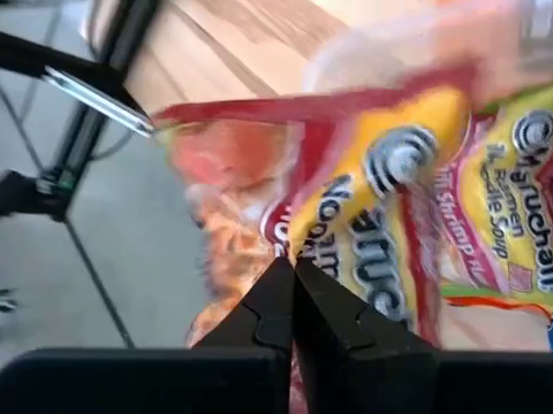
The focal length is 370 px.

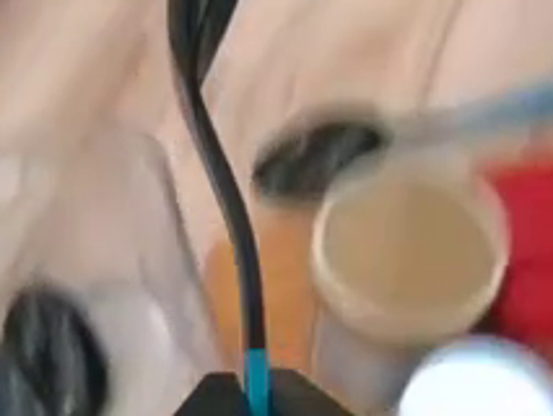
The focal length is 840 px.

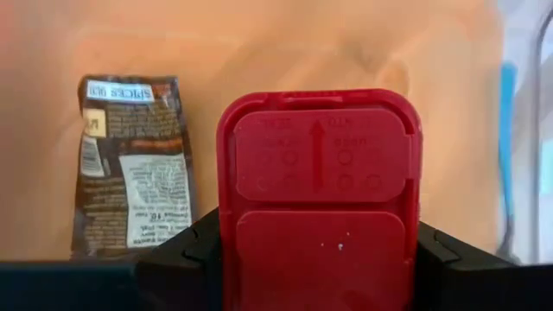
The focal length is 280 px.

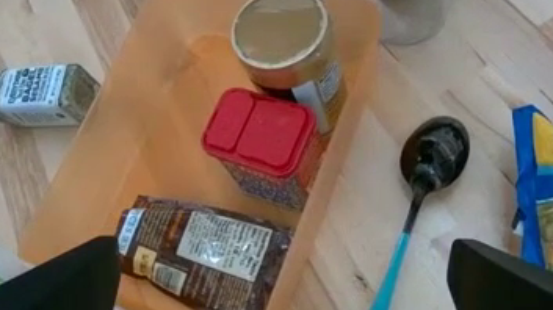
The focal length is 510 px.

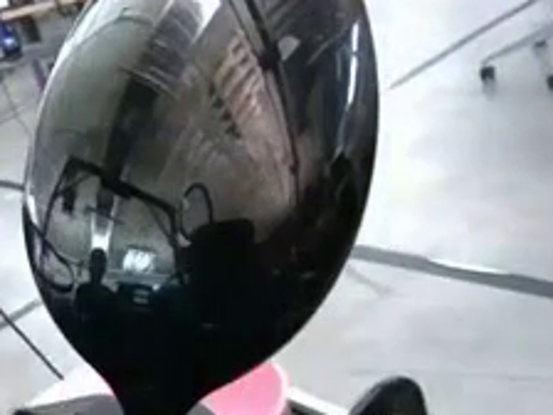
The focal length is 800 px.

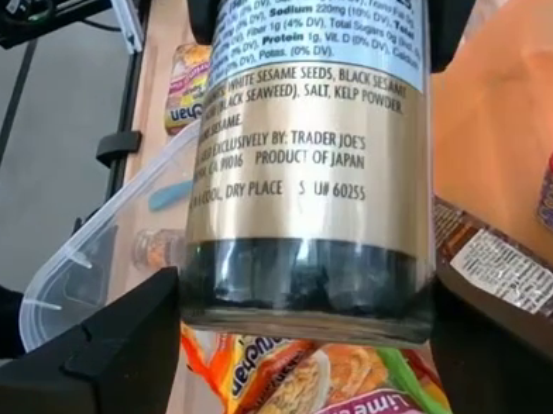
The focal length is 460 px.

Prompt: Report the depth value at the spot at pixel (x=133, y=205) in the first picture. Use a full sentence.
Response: The spot at pixel (x=133, y=205) in the first picture has a depth from the camera of 195.1 cm.

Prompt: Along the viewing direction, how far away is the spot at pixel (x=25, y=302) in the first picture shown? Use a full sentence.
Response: The estimated depth of the spot at pixel (x=25, y=302) in the first picture shown from the camera is 272.5 cm.

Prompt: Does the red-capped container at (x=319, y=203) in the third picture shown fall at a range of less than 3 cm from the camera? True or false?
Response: False.

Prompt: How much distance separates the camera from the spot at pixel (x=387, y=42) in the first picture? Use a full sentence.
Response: The distance from the camera to the spot at pixel (x=387, y=42) in the first picture is 32.9 cm.

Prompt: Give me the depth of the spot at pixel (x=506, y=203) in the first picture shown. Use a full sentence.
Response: The range from the camera to the spot at pixel (x=506, y=203) in the first picture shown is 19.8 cm.

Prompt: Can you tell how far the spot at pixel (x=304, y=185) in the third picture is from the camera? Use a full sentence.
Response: The distance between the lens and the spot at pixel (x=304, y=185) in the third picture is 6.3 cm.

